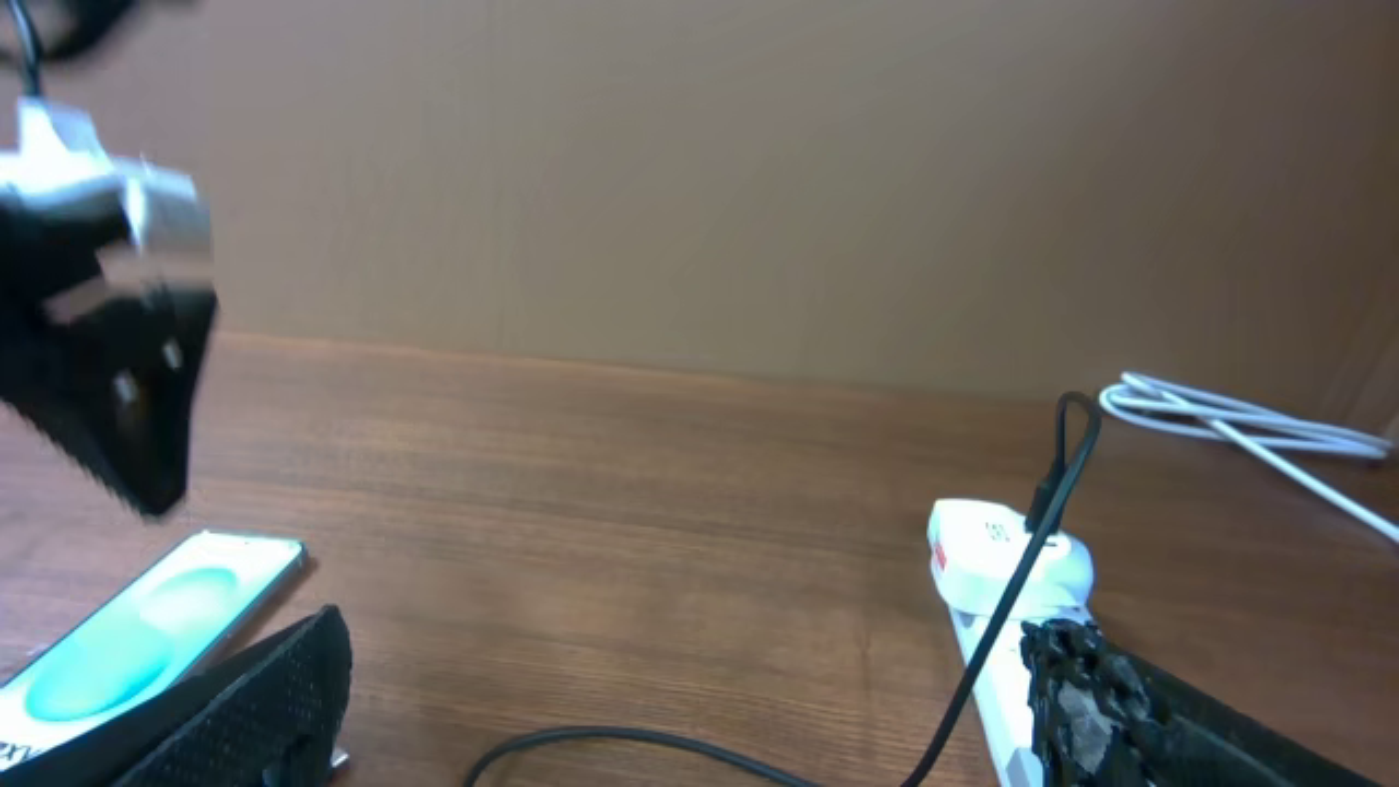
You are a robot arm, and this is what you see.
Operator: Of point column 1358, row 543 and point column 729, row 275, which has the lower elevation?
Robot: point column 1358, row 543
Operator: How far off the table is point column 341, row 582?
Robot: 0.0 in
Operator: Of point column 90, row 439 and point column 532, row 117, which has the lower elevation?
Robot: point column 90, row 439
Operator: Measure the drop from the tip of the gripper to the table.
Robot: 7.4 in
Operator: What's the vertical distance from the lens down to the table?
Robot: 10.3 in
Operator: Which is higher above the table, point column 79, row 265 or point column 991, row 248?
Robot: point column 79, row 265
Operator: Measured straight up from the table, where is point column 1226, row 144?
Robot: 8.9 in
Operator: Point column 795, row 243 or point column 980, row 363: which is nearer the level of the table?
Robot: point column 980, row 363
